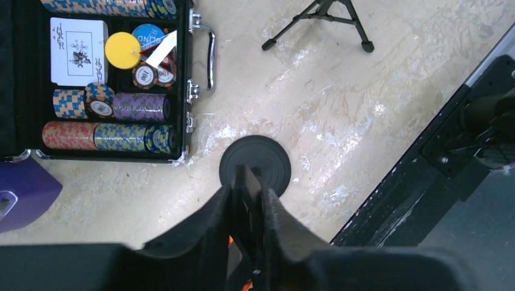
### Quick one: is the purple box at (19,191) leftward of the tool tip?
yes

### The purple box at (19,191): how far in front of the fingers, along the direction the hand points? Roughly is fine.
10 centimeters

